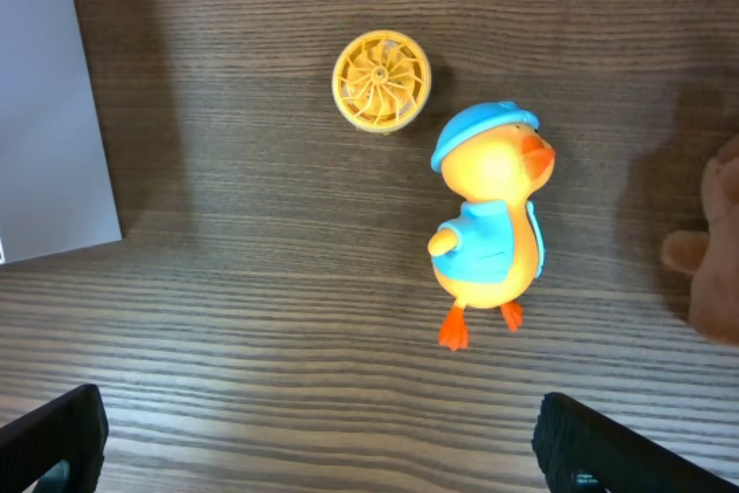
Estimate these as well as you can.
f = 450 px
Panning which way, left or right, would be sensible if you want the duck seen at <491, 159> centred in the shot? Right
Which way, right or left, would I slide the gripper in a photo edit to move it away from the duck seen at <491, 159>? Left
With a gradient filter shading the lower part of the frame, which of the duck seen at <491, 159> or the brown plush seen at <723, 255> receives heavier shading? The brown plush
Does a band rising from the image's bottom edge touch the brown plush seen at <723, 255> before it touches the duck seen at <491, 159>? Yes
